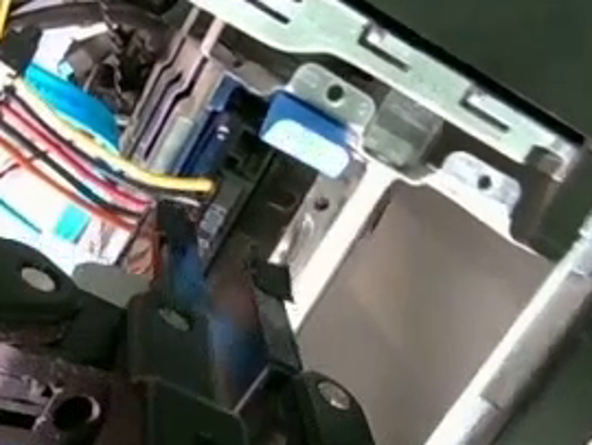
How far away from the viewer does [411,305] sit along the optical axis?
0.914 feet

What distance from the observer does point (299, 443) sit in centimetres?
11.5

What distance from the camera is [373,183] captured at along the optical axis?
0.612 feet

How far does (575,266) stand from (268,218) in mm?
62

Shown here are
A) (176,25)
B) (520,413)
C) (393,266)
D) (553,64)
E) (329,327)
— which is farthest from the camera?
(329,327)

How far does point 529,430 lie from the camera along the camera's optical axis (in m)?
0.186

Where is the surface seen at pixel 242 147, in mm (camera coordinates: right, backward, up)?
(-11, -179, 15)

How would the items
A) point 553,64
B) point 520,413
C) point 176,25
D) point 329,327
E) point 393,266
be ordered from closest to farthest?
1. point 553,64
2. point 520,413
3. point 176,25
4. point 393,266
5. point 329,327

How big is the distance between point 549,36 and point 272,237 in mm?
63

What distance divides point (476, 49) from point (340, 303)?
0.594ft

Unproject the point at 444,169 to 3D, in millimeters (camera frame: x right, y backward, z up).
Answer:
(29, -184, 10)

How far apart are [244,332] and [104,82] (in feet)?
0.576

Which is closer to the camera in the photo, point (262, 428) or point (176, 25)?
point (262, 428)

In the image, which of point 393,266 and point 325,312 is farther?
point 325,312

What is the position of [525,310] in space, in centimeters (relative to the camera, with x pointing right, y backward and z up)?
(4.7, -18.7, -1.9)

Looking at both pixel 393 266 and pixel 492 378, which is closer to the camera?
pixel 492 378

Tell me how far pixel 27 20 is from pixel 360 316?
14.9cm

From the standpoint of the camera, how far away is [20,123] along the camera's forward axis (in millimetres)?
161

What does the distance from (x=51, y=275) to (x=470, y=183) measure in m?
0.100

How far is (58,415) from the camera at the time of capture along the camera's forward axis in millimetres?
112

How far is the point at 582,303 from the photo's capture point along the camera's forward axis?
18.4cm

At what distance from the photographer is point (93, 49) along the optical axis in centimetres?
29.5

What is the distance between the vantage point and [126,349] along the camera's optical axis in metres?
0.110
